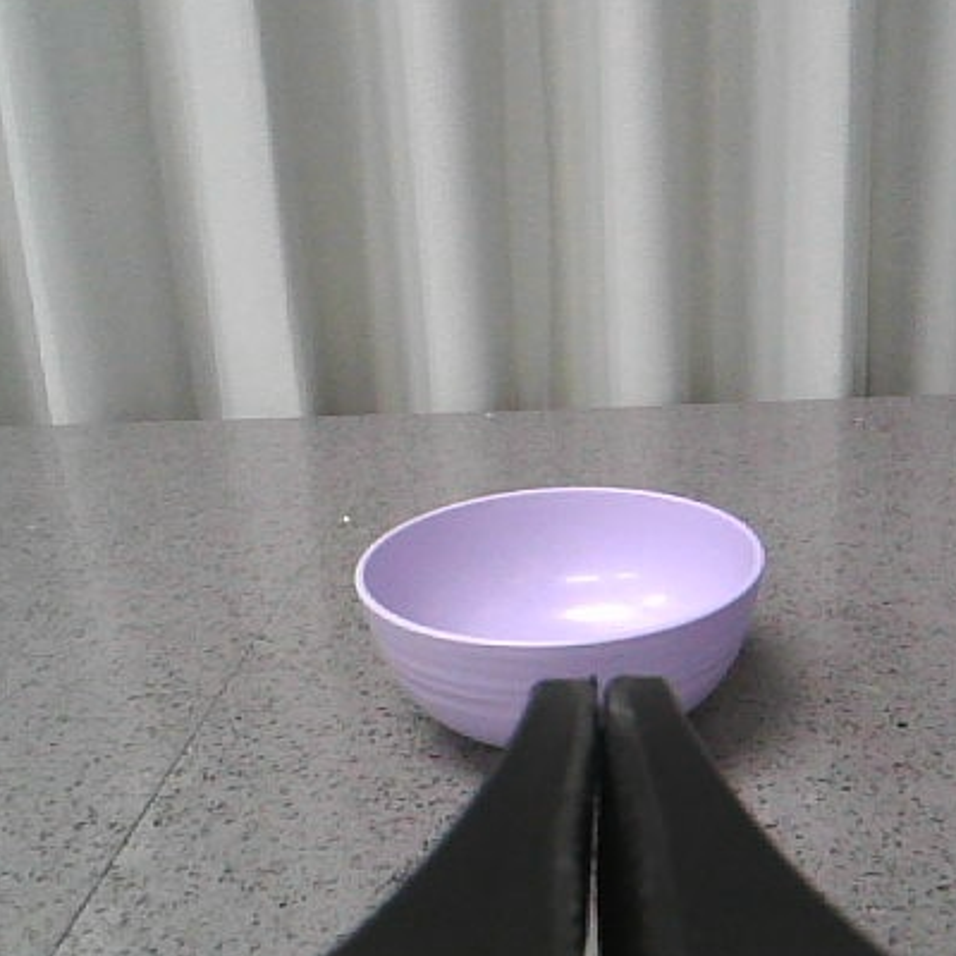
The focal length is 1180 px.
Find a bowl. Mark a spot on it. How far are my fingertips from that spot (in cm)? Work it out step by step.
Where the fingertips would meet: pixel (604, 764), depth ≈ 12.0 cm
Bowl: pixel (500, 591), depth ≈ 43.5 cm
Ahead = object depth - fingertip depth = 43.5 - 12.0 = 31.5 cm
Right of the fingertips ≈ -3.8 cm
Down from the fingertips ≈ 1.5 cm
Distance = √(ahead² + right² + down²) = √(31.5² + (-3.8)² + 1.5²) = 31.8 cm
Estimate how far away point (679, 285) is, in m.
0.78
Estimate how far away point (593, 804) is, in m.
0.09
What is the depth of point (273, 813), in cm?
35.5
